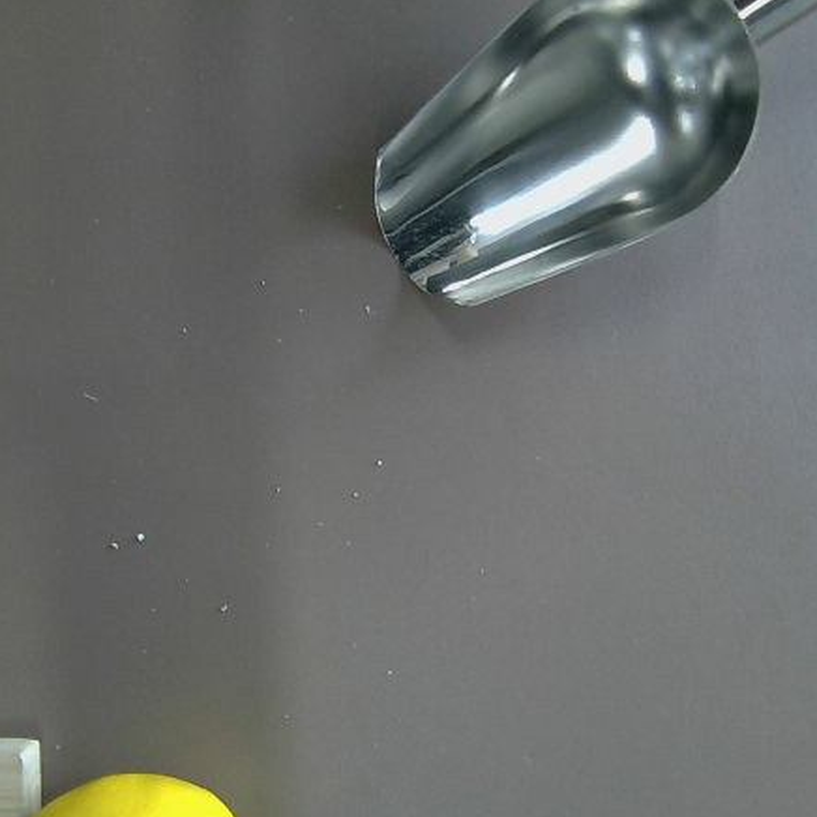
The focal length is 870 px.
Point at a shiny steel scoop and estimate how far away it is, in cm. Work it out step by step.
Position in the image: (568, 135)
Edge pixels: (538, 1), (711, 196)
Size in the image = √((711 - 538)² + (196 - 1)²) = 261 px
Real size ≈ 9.6 cm
Depth = focal length · real size / size in the image = 870 · 9.6 / 261 = 32.0 cm
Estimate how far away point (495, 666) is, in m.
0.359
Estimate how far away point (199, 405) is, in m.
0.354
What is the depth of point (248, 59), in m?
0.350
